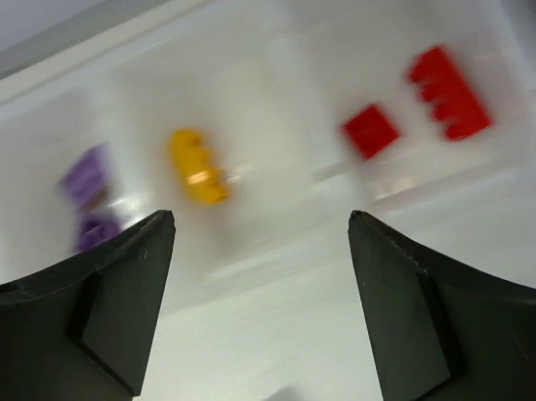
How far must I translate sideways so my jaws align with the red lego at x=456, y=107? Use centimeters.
My estimate is 12.8 centimeters right.
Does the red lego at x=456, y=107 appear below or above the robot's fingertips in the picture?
In the picture, the red lego at x=456, y=107 is above the robot's fingertips.
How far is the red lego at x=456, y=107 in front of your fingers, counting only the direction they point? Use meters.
About 0.112 meters, forward only.
